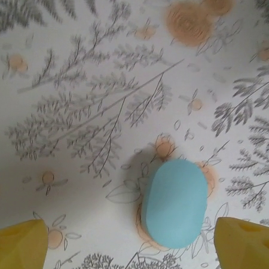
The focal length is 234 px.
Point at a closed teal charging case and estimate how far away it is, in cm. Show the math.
Position in the image: (175, 204)
Edge pixels: (164, 247), (184, 159)
Size in pixels = sqrt((184 - 164)**2 + (247 - 159)**2) = 90 px
True size ~ 5.9 cm
Distance from the camera = focal length * true size / size in pixels = 234 * 5.9 / 90 = 15.3 cm
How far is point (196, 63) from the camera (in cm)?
20.5
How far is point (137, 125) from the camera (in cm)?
18.6
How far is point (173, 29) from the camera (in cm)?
20.8
